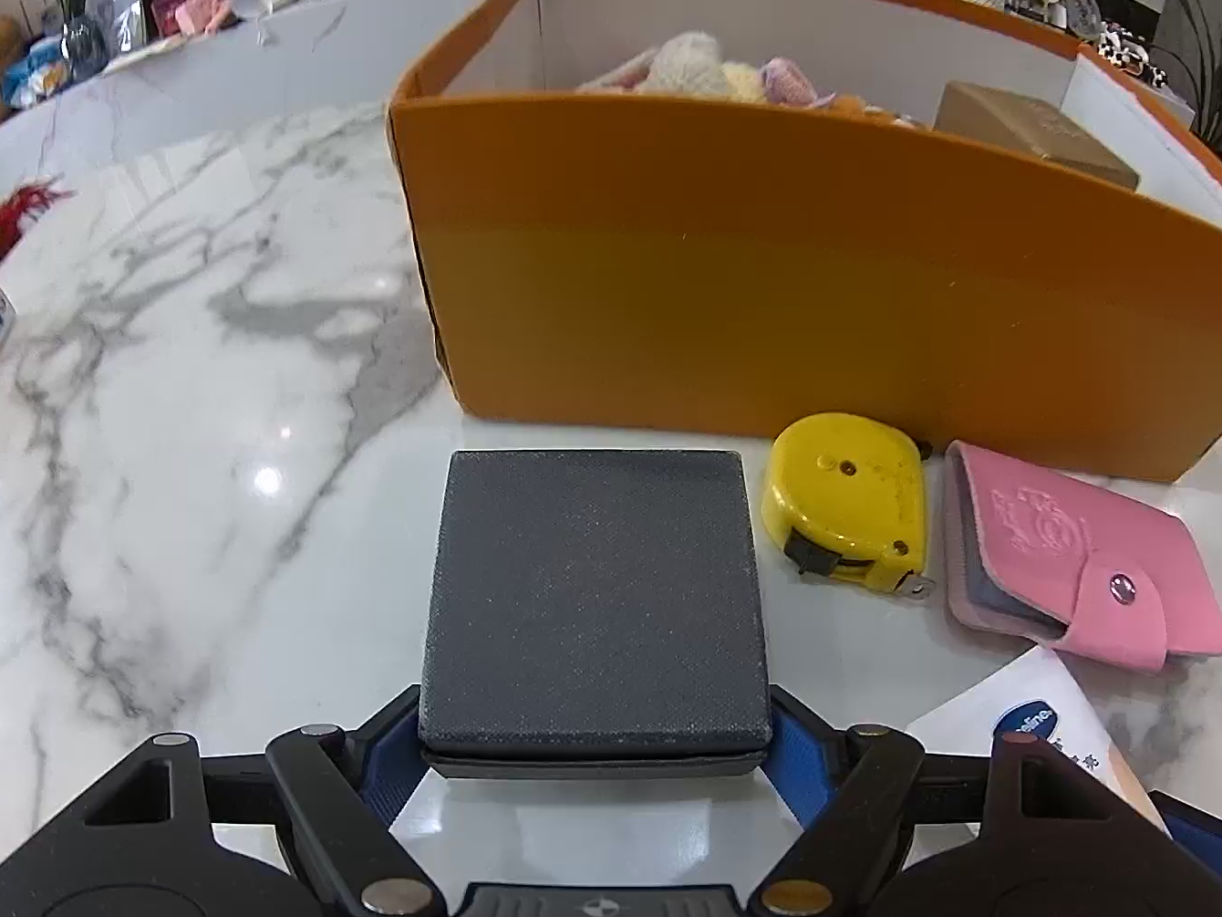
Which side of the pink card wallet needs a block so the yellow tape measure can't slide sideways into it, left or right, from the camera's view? Left
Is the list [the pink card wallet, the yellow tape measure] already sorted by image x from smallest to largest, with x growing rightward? No
